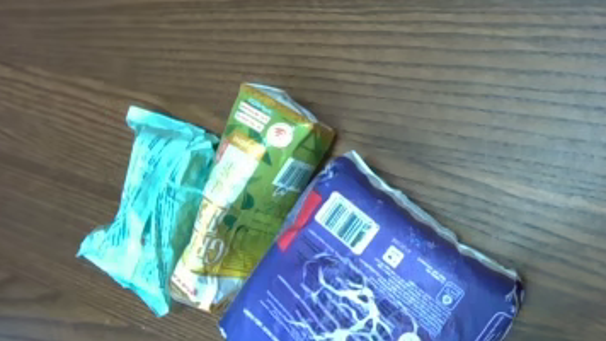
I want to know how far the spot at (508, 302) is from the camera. ~257 mm
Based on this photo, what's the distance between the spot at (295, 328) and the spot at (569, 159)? ~178 mm
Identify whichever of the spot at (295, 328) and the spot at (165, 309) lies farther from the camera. The spot at (165, 309)
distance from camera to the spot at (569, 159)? ~295 mm
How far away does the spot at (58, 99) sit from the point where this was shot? ~464 mm
